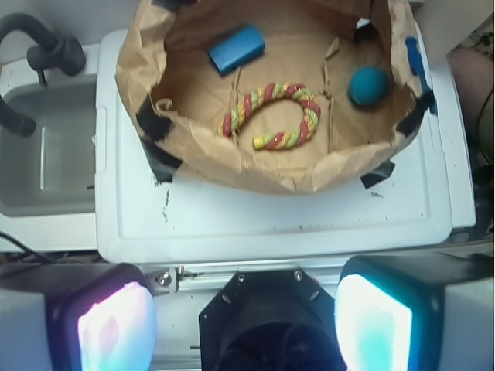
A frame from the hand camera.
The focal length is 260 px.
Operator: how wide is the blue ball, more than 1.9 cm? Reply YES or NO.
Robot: YES
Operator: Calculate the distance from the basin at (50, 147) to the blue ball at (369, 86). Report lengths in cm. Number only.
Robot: 42.9
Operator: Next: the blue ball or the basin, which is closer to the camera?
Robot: blue ball
